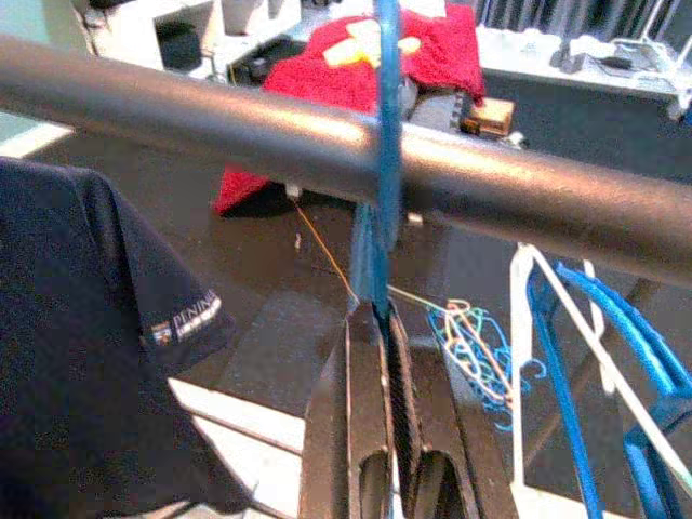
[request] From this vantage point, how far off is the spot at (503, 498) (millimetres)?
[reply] The z-distance from the camera to the spot at (503, 498) is 65 mm.
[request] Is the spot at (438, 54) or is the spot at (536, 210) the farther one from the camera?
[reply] Between the spot at (438, 54) and the spot at (536, 210), the greater distance from the camera belongs to the spot at (438, 54).
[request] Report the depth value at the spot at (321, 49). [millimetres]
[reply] The spot at (321, 49) appears at a camera distance of 1400 mm.
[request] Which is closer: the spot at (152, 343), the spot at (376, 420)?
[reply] Of the spot at (376, 420) and the spot at (152, 343), the one nearer the lens is the spot at (376, 420).
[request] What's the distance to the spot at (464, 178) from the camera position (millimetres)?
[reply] The range from the camera to the spot at (464, 178) is 87 mm.
